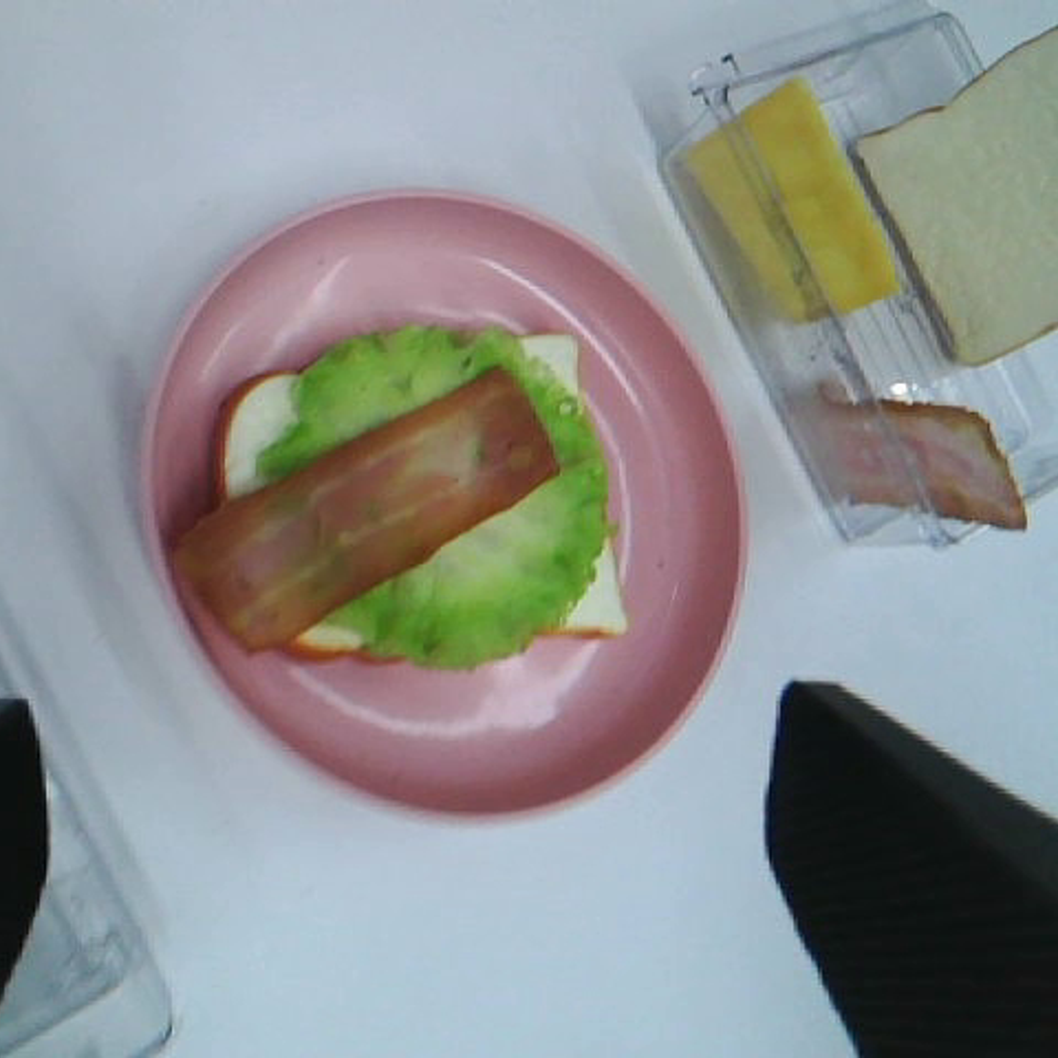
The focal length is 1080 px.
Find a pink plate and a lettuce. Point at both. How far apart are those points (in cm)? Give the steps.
Pink plate: at (530, 728), depth ≈ 36.7 cm
Lettuce: at (505, 583), depth ≈ 35.1 cm
Offset in the image plane ≈ 5.1 cm
Depth offset = 36.7 - 35.1 = 1.6 cm
Distance = √(offset in the image plane² + depth offset²) = √(5.1² + 1.6²) = 5.3 cm
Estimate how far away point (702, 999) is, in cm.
38.1
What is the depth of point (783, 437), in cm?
43.8
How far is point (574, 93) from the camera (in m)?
0.43
